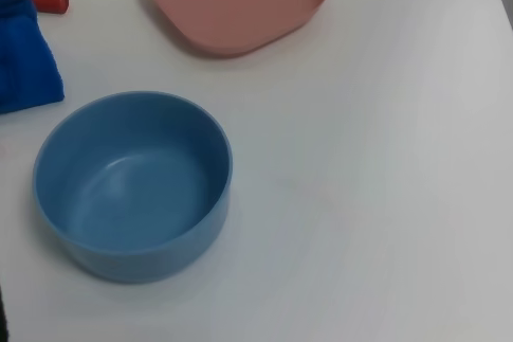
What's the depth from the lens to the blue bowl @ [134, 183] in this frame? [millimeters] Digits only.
415

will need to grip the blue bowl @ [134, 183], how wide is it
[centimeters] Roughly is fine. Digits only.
12

